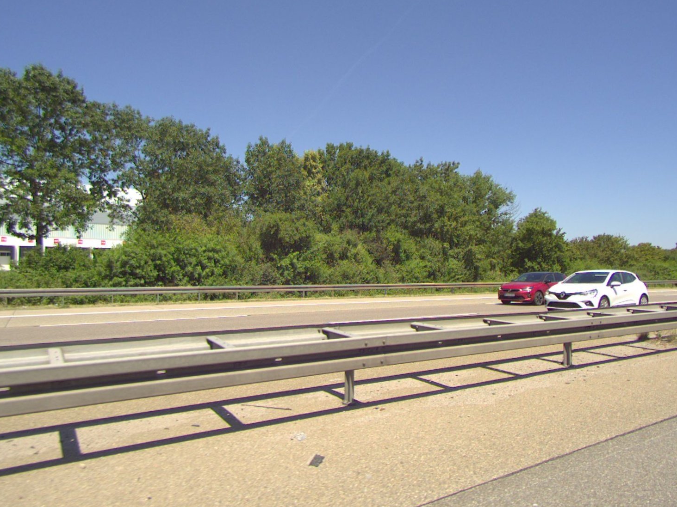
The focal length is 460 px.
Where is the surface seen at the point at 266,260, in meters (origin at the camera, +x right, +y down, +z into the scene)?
(-4.32, 0.41, 26.85)

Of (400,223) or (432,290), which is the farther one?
(400,223)

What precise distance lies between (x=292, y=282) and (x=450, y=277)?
53.3 feet

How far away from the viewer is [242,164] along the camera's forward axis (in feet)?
140

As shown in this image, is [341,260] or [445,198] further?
[445,198]

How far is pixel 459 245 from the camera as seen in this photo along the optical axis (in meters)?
37.5

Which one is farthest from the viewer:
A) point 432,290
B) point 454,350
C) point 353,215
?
point 353,215

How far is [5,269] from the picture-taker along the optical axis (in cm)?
2019

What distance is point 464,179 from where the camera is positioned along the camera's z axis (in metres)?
58.1

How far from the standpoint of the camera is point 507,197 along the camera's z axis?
58.7 metres

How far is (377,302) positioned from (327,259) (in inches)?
471

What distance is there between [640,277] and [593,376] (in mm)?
12699

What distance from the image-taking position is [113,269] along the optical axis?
2210 centimetres

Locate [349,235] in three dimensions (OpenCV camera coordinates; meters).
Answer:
(0.73, -1.19, 31.60)

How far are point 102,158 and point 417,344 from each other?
35.2 meters

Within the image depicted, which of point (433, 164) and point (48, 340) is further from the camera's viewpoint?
point (433, 164)

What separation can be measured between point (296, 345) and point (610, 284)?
14815 mm

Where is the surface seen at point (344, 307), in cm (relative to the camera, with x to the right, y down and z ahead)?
(21, 191, 1677)

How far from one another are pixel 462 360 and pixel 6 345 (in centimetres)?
798

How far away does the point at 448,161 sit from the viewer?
52341 mm

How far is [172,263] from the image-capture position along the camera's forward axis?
23.2m

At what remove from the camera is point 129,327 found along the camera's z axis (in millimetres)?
10555

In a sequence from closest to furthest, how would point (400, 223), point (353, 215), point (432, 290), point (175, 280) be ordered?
point (175, 280)
point (432, 290)
point (353, 215)
point (400, 223)
